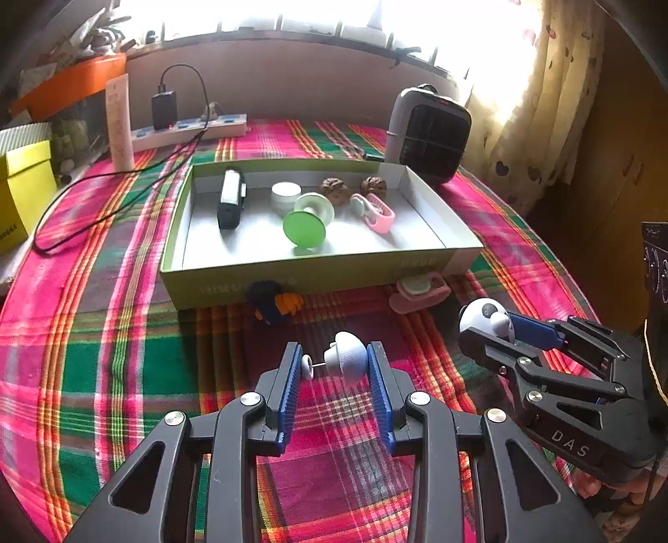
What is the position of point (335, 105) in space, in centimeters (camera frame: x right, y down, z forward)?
(0.5, -43.2, 51.7)

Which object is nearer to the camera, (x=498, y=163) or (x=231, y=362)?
(x=231, y=362)

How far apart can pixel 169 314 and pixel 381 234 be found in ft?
0.606

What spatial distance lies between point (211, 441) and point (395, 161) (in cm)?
35.0

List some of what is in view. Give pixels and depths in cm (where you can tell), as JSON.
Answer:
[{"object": "green tray", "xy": [292, 280], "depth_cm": 15.5}, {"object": "plaid tablecloth", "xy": [104, 334]}]

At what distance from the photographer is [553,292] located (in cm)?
24.0

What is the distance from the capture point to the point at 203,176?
0.214m

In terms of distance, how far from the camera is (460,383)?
14.5 cm

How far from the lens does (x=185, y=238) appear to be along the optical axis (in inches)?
7.02

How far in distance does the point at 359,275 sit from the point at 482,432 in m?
0.125

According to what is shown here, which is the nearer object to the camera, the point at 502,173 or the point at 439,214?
the point at 439,214

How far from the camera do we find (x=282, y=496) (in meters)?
0.090

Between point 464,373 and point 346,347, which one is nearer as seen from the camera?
point 346,347

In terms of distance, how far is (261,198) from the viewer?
233 mm

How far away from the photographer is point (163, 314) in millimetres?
139

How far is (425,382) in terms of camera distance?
0.470 feet

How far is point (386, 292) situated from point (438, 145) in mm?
241

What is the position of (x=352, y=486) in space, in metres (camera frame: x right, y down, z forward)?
(0.009, 0.100, 0.099)
